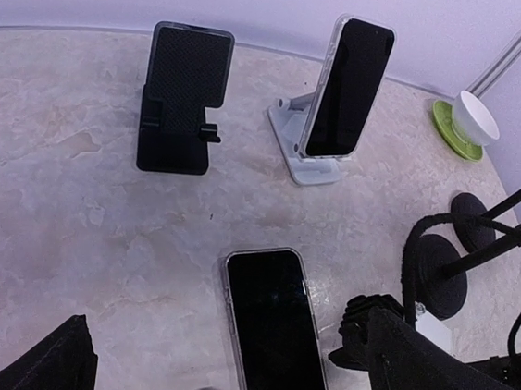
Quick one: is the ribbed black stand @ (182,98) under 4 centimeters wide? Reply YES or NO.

NO

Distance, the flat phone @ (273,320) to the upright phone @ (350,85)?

Approx. 224 millimeters

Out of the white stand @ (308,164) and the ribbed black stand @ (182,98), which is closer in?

The ribbed black stand

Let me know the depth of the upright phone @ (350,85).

Approx. 289 millimeters

